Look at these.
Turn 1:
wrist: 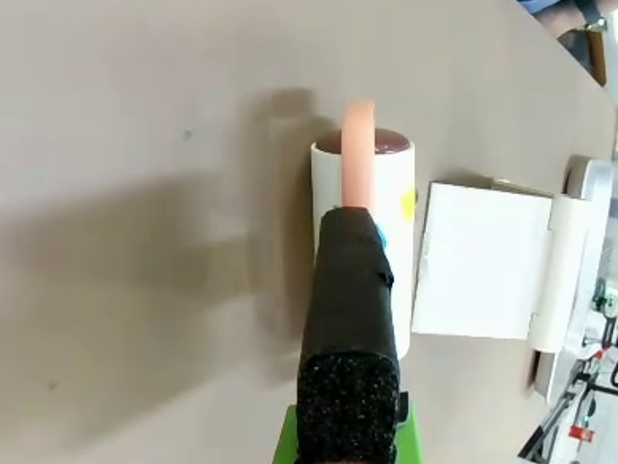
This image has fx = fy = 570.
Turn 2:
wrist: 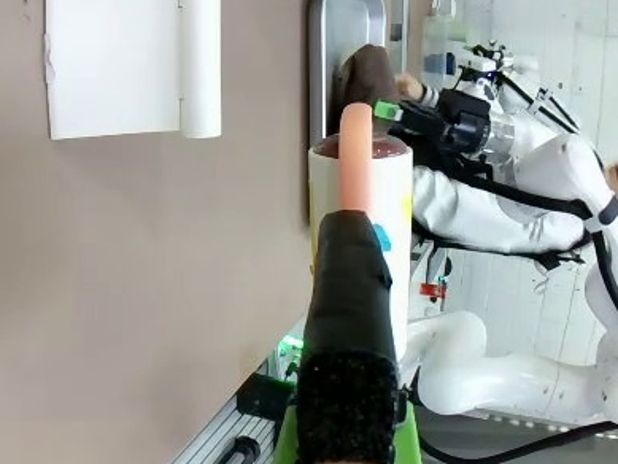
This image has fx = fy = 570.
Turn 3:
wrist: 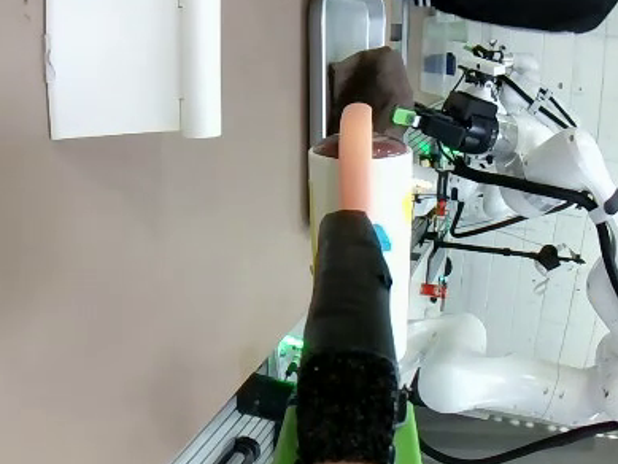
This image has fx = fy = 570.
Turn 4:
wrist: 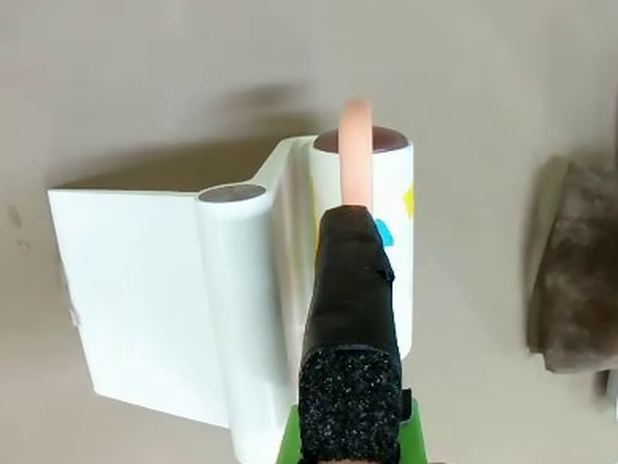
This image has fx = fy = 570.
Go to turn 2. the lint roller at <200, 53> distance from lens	34.1 cm.
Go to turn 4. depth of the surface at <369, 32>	29.0 cm.
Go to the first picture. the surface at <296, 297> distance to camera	26.9 cm.
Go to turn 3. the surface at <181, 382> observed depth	53.8 cm.
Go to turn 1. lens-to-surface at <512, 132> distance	49.0 cm.
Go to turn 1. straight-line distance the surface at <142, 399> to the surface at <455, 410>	37.7 cm.
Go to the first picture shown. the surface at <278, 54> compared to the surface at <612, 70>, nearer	The surface at <278, 54>.
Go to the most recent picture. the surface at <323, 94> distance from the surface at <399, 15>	6.5 cm.
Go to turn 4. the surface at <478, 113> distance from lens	34.1 cm.
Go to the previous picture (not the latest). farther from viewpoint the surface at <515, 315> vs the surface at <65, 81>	The surface at <515, 315>.
